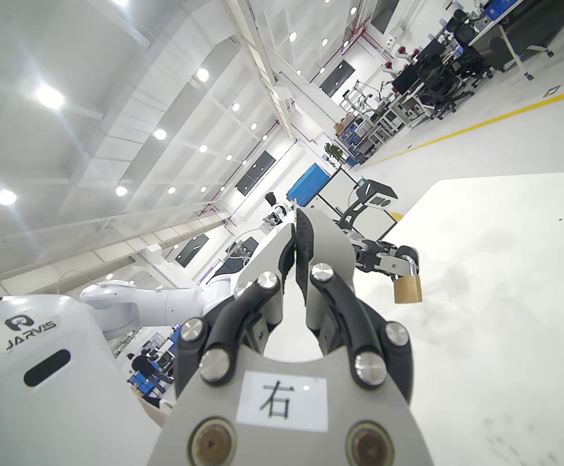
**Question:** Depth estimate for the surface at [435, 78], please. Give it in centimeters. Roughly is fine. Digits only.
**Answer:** 342

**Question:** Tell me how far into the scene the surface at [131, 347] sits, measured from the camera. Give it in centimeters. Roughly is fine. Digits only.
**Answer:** 466

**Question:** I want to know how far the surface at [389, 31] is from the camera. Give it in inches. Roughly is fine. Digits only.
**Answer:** 216

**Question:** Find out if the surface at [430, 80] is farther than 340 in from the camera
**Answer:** Nope

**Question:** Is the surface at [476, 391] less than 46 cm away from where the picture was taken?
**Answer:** Yep

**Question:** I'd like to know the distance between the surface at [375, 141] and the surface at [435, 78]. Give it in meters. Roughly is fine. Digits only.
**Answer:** 2.59

